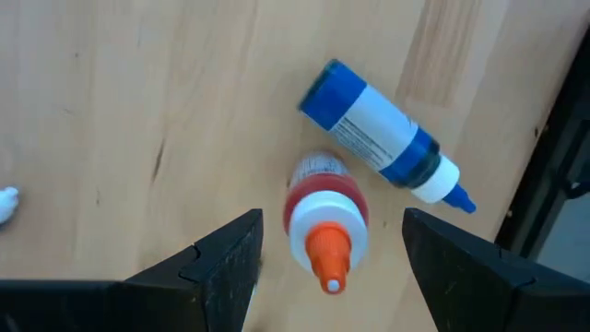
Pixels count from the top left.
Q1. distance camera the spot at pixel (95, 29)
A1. ~7.1 inches

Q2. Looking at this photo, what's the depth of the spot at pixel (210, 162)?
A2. ~7.7 inches

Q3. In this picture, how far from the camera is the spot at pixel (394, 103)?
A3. ~7.2 inches

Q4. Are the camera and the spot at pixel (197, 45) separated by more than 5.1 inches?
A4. yes

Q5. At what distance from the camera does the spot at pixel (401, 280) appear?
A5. ~8.2 inches

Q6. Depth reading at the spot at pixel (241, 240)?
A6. ~3.2 inches

